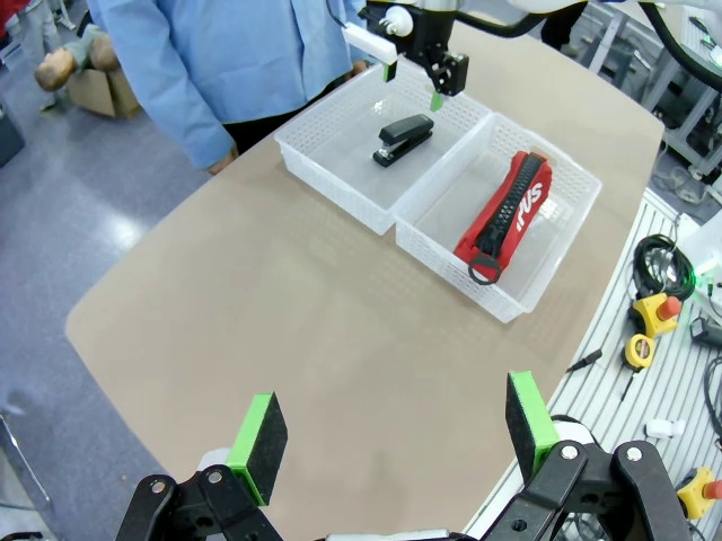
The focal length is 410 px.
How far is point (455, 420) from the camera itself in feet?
1.561

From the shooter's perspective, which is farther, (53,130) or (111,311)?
(53,130)

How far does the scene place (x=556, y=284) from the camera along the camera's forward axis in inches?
22.35

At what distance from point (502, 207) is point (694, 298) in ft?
2.042

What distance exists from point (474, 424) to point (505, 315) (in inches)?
5.79

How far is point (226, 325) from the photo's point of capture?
0.516m

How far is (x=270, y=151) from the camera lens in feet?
2.131

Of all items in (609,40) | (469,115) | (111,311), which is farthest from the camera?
(609,40)

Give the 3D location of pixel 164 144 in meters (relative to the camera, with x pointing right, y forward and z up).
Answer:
(-1.030, 1.873, 0.687)

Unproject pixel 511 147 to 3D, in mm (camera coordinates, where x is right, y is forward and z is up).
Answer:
(251, 639, 221)

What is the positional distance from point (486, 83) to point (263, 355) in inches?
27.21

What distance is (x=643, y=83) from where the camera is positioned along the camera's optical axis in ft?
7.979

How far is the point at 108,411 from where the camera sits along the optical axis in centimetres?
127.9

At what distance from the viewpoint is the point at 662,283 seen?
27.92 inches

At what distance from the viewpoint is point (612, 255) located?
1.963ft

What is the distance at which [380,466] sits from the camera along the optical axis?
1.470 feet

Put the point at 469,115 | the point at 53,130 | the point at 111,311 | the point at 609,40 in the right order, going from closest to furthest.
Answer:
the point at 111,311, the point at 469,115, the point at 609,40, the point at 53,130

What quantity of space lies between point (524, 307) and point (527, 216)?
16.3cm

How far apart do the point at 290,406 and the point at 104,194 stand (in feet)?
5.986

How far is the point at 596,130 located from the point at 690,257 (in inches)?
14.33

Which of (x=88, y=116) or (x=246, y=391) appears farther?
(x=88, y=116)

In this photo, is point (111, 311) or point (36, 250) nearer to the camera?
point (111, 311)

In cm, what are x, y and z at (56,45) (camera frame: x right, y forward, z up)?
(-237.2, 214.1, 179.7)
